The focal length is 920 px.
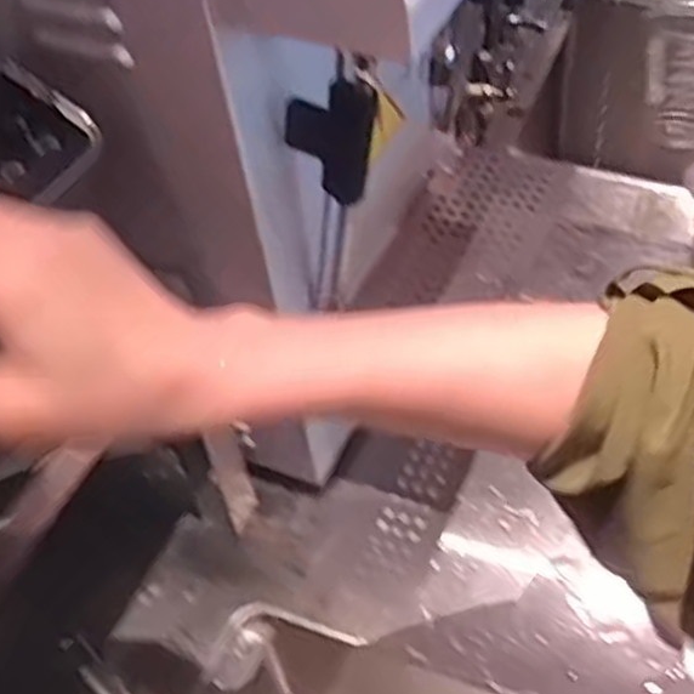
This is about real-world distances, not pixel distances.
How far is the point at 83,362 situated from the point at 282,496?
45.7cm

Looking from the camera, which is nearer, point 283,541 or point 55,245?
point 55,245

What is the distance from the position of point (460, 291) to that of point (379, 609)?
0.771 feet

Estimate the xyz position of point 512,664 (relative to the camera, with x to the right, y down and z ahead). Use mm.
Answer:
(116, 219, 648)

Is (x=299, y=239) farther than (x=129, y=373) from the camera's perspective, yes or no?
Yes

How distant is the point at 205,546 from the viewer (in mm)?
718

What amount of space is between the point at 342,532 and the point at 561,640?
181mm

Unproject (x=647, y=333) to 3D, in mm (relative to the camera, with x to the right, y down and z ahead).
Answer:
(117, -5, 348)

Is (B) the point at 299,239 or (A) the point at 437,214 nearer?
(B) the point at 299,239

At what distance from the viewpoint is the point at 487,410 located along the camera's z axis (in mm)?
353

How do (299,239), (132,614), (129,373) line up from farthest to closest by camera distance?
(132,614)
(299,239)
(129,373)

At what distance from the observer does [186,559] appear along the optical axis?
714mm

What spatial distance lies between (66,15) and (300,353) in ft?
0.782

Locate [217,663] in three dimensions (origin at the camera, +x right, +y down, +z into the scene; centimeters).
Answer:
(-8.7, 21.7, 67.3)

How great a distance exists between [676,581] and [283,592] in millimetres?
371

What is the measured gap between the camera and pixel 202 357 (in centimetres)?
32.4

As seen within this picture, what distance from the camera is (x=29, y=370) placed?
0.970ft

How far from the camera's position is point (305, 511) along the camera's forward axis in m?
0.734

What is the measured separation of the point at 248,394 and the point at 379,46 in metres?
0.165

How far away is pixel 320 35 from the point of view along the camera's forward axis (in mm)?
397

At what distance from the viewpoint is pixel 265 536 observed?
2.379 ft

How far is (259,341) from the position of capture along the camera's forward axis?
338 millimetres

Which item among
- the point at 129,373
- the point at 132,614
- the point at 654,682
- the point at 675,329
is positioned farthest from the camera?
the point at 132,614
